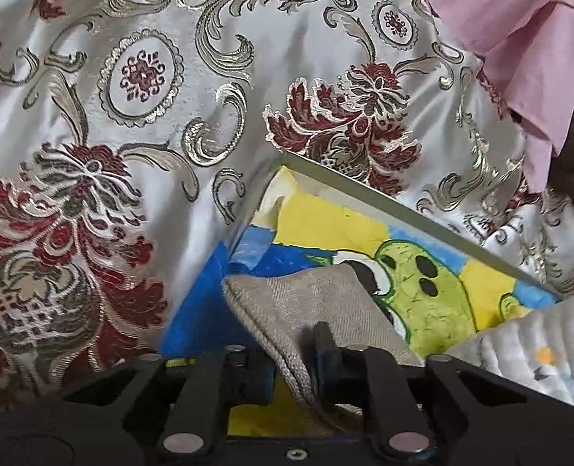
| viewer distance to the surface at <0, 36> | 184 mm |
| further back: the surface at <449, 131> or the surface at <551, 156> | the surface at <551, 156> |
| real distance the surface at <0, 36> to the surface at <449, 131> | 433 mm |
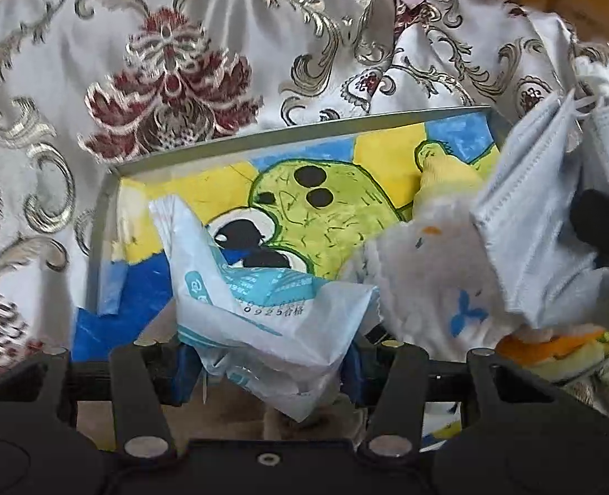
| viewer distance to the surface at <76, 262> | 287 mm |
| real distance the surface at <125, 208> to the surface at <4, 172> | 113 mm |
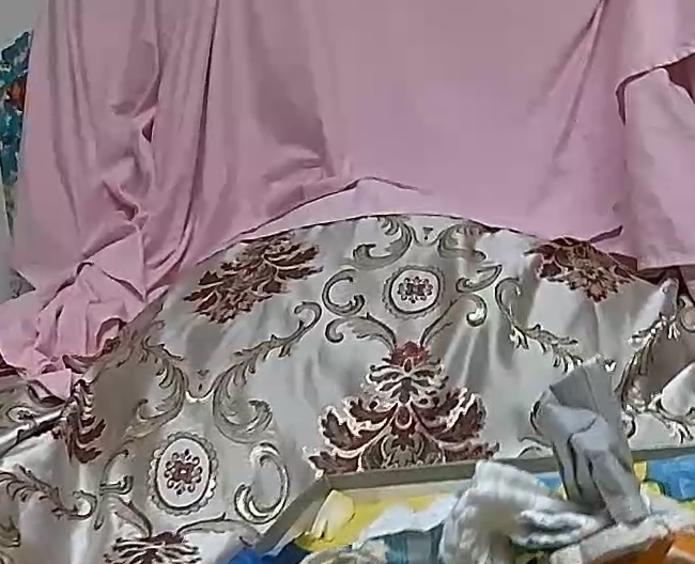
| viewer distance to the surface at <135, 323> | 954 mm |
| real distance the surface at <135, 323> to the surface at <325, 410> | 331 mm |
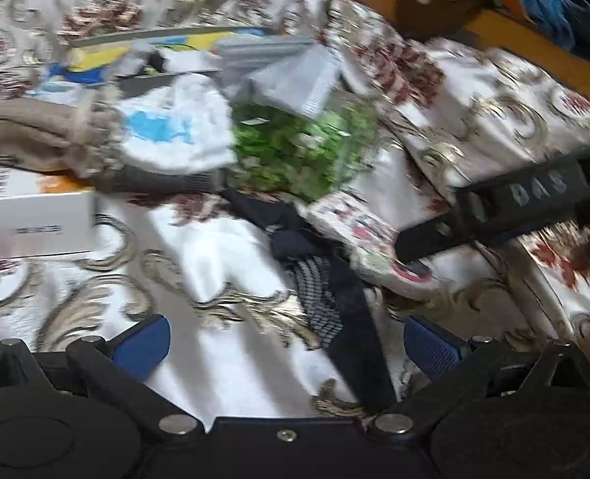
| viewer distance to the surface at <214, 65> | 398 mm |
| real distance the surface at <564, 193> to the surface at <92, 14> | 706 mm |
